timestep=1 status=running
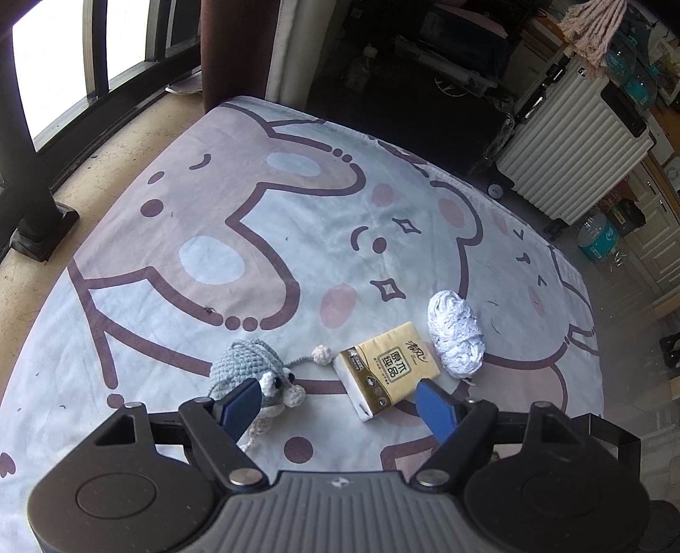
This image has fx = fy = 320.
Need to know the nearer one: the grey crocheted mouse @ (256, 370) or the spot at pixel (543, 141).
grey crocheted mouse @ (256, 370)
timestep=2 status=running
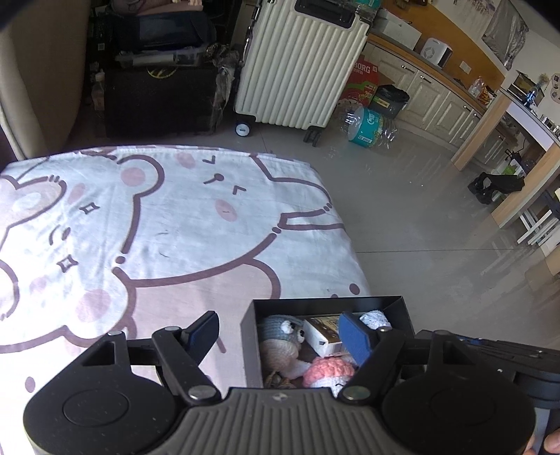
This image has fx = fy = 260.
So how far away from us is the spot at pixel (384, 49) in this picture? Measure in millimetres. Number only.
1000
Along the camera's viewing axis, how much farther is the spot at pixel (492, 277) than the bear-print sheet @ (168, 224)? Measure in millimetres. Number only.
537
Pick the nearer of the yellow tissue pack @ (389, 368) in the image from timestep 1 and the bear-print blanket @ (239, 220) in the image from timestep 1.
yellow tissue pack
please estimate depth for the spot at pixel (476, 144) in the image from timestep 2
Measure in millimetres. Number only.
1333
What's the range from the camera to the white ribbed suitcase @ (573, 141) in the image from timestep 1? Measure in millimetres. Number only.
590
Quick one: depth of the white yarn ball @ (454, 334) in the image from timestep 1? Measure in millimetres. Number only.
266
